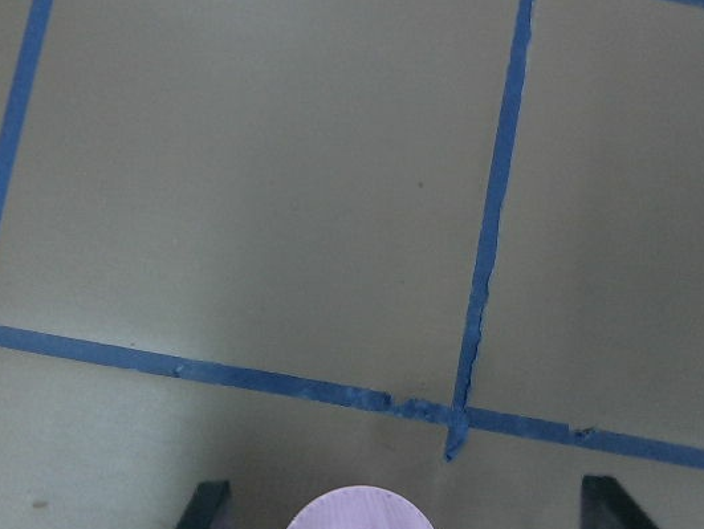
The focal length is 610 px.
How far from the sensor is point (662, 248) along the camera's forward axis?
1.035ft

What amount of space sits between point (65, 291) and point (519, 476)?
0.24 m

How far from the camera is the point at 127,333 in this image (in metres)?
0.30

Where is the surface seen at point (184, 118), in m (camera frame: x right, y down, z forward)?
(-0.084, -0.074, 0.312)

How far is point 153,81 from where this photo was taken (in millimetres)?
314

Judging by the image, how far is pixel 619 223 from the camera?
1.037ft

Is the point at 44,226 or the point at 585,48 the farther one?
the point at 585,48

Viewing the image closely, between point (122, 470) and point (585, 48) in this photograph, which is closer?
point (122, 470)

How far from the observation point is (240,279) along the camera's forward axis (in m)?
0.30

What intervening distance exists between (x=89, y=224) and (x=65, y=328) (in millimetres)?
52

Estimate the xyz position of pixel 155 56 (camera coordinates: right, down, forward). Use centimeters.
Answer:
(-10.0, -10.6, 31.5)

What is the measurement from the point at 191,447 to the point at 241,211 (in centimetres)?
11.7

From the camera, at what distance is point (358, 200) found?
0.31 m

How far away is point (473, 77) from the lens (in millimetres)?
321

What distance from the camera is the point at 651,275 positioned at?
1.029 feet

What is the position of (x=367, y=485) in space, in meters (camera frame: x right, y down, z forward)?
(0.008, 0.107, 0.295)

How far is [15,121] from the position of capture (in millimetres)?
308

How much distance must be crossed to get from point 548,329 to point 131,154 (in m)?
0.23

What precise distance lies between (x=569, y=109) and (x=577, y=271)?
8.5 centimetres

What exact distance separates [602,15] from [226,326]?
0.839 ft
